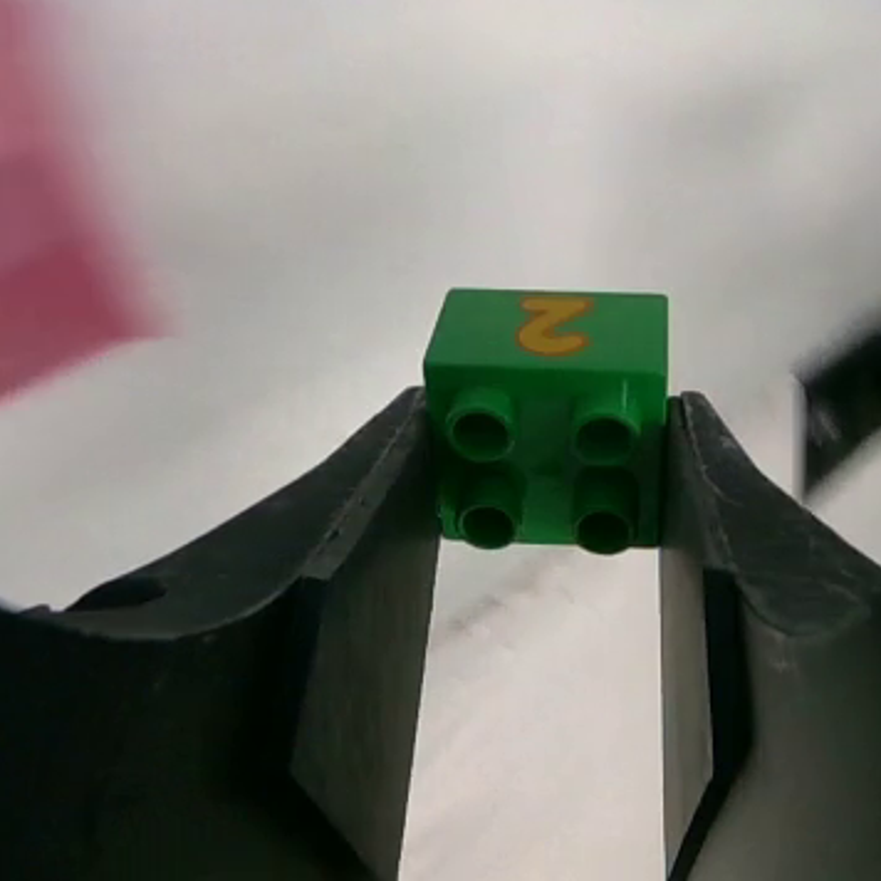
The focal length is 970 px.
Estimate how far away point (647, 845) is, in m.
0.709
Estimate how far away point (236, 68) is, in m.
0.308
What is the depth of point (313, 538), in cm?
8.9
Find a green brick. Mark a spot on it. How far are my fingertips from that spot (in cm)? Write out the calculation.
Where the fingertips would meet: at (538, 413), depth ≈ 14.9 cm
Green brick: at (543, 379), depth ≈ 12.3 cm
Ahead = object depth - fingertip depth = 12.3 - 14.9 = -2.6 cm
Right of the fingertips ≈ 0.2 cm
Down from the fingertips ≈ -0.7 cm
Distance = sqrt(ahead^2 + right^2 + down^2) = sqrt((-2.6)^2 + 0.2^2 + (-0.7)^2) = 2.7 cm
